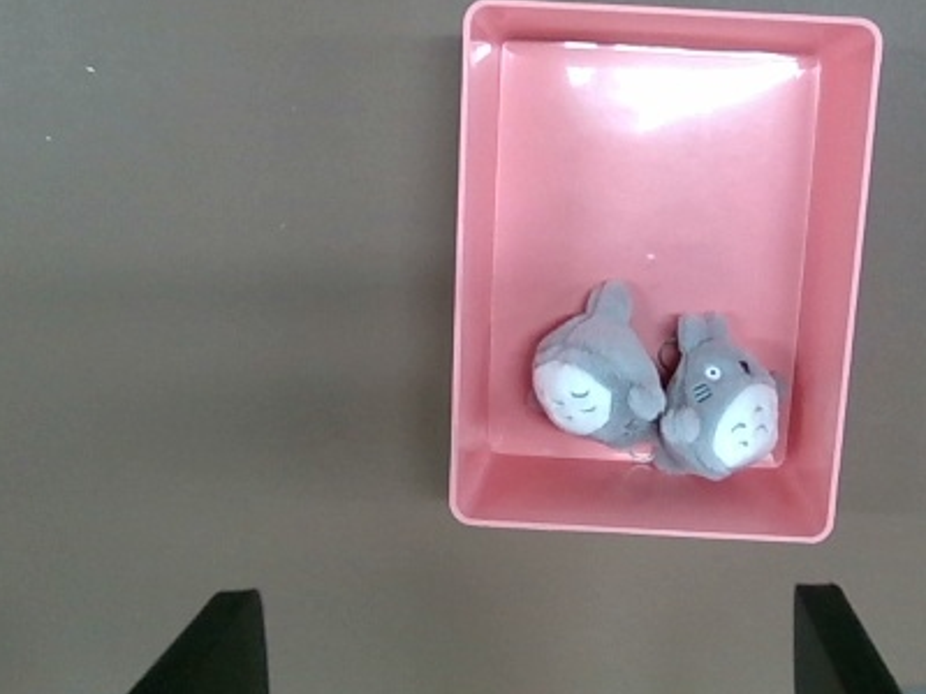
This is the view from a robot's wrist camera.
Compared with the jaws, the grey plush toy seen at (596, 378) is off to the right.
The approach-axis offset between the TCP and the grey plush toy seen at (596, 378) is 40.3 cm.
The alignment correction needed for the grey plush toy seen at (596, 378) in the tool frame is 1.9 cm to the right and 5.2 cm down.
